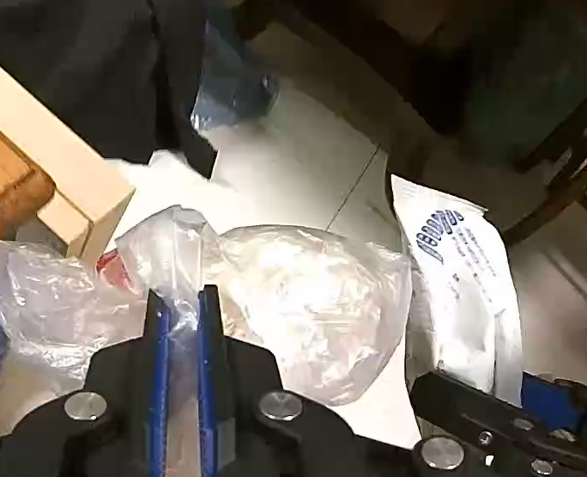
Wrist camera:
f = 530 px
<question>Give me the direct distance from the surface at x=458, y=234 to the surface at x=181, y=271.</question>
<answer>approx 11.3cm</answer>
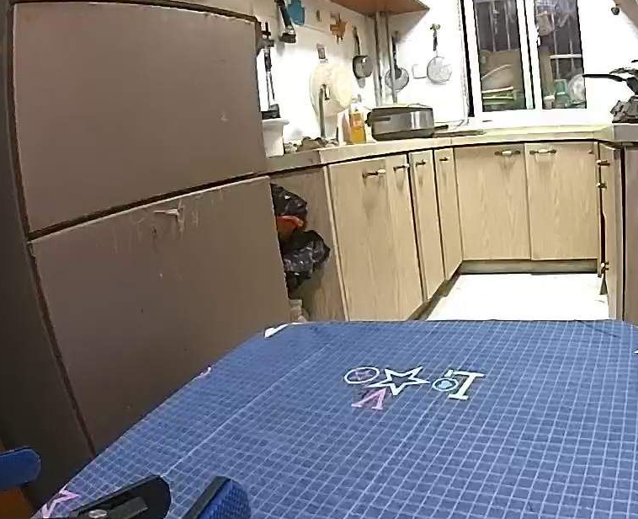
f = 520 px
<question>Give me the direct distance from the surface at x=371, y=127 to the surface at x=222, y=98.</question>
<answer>approx 191.5cm</answer>
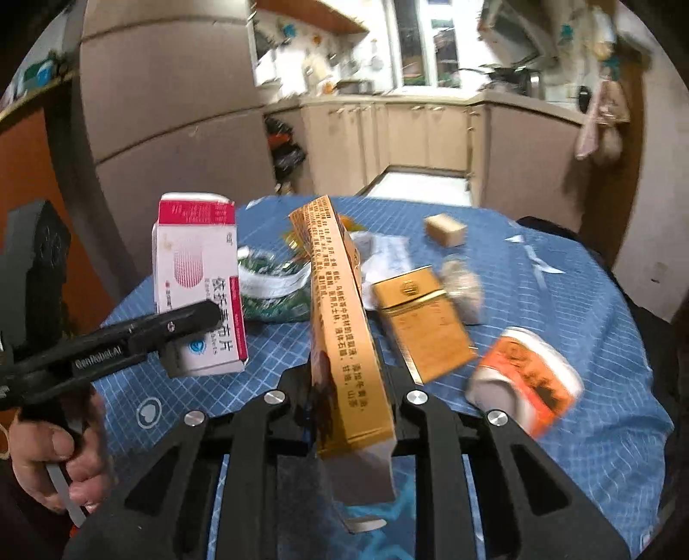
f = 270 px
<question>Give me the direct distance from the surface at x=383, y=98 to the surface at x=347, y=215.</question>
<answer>approx 222.5cm</answer>
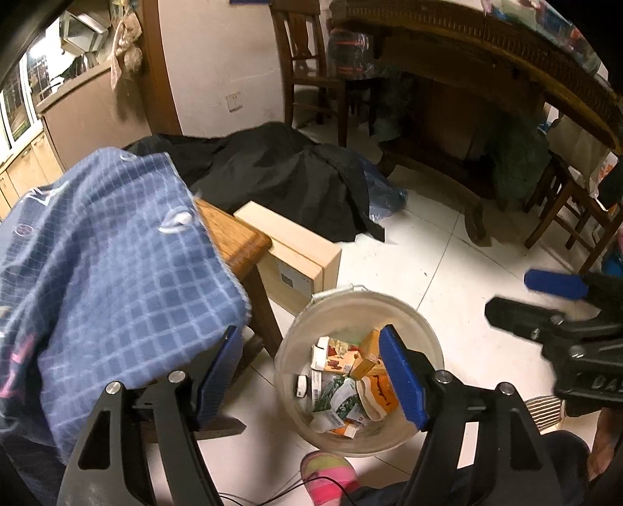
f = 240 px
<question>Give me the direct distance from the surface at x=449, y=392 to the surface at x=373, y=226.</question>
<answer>approx 71.5cm</answer>
